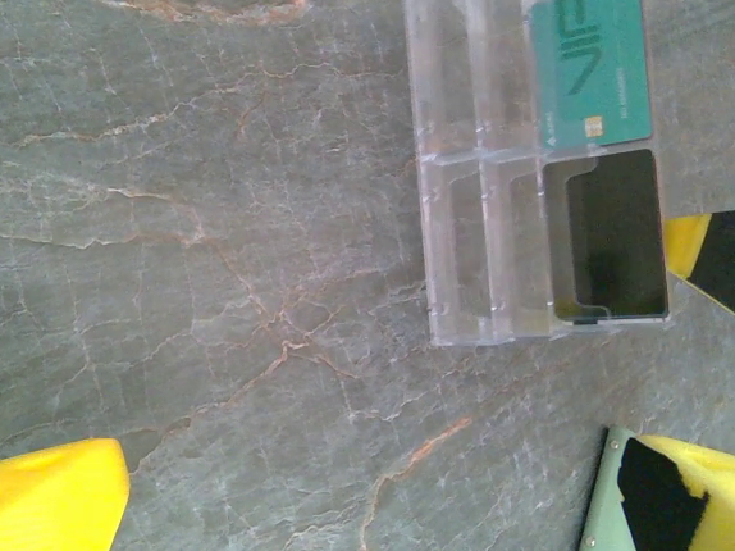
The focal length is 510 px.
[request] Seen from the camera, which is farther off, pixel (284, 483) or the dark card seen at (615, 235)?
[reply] the dark card seen at (615, 235)
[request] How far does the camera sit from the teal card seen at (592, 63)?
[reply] 29.0 cm
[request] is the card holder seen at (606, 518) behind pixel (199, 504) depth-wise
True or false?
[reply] true
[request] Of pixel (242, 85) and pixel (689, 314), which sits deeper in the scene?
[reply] pixel (689, 314)
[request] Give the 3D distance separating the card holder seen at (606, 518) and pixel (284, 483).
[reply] 27.2 cm
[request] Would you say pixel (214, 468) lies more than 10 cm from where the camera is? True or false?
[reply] true
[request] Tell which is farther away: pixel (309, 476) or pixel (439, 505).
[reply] pixel (439, 505)
